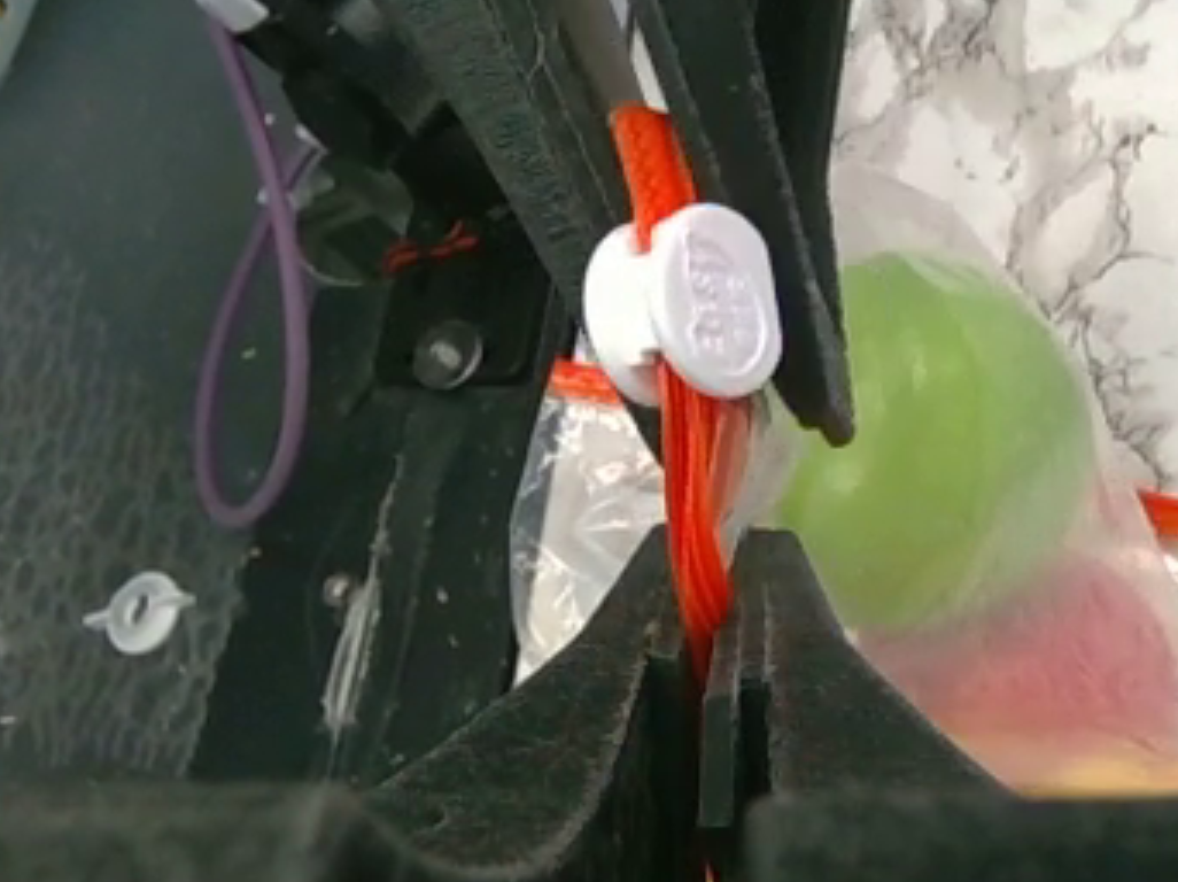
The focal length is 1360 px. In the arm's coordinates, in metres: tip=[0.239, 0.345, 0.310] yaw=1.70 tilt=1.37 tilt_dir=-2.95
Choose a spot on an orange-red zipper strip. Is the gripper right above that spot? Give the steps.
Orange-red zipper strip: pixel (694, 473)
Spot straight below the gripper: (1032, 877)
Gap right in the image ≈ 0.008 m (measured parallel to the ground, though from here the point appears left of the landing spot)
Gap up in the image ≈ -0.006 m (measured parallel to the ground, though from here the point appears above the landing spot)
Image right, in the arm's axes = (cos(yaw), sin(yaw)) = (cos(1.70), sin(1.70)) = (-0.129, 0.992)
Image up, in the arm's axes = (-sin(yaw), cos(yaw)) = (-0.992, -0.129)
Move = gap right × image right + gap up × image up = 0.008 × (-0.129, 0.992) + (-0.006) × (-0.992, -0.129) = (0.005, 0.009) m
New position = tip + move = (0.239, 0.345) + (0.005, 0.009) = (0.244, 0.354) m
Distance to move = √(0.005² + 0.009²) = 0.010 m
Lined up (within 0.02 m)? 0.010 < 0.02, so yes
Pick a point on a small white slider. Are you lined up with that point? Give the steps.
Small white slider: pixel (683, 308)
Spot straight below the gripper: (1032, 877)
Gap right in the image ≈ 0.012 m (measured parallel to the ground, though from here the point appears left of the landing spot)
Gap up in the image ≈ 0.001 m
Image right, in the arm's axes = (cos(yaw), sin(yaw)) = (cos(1.70), sin(1.70)) = (-0.129, 0.992)
Image up, in the arm's axes = (-sin(yaw), cos(yaw)) = (-0.992, -0.129)
Move = gap right × image right + gap up × image up = 0.012 × (-0.129, 0.992) + 0.001 × (-0.992, -0.129) = (-0.003, 0.012) m
New position = tip + move = (0.239, 0.345) + (-0.003, 0.012) = (0.236, 0.357) m
Distance to move = √((-0.003)² + 0.012²) = 0.012 m
Lined up (within 0.02 m)? 0.012 < 0.02, so yes
